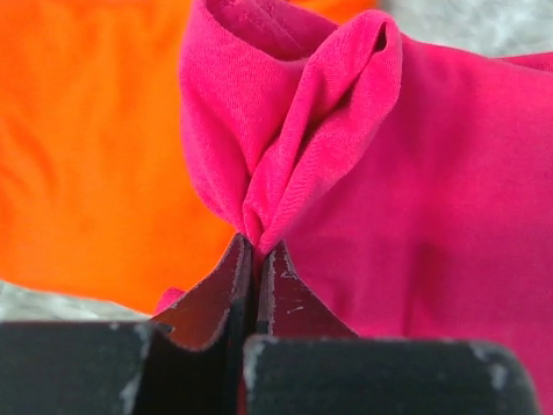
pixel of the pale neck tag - can't see any pale neck tag
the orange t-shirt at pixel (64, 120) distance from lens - 285 millimetres
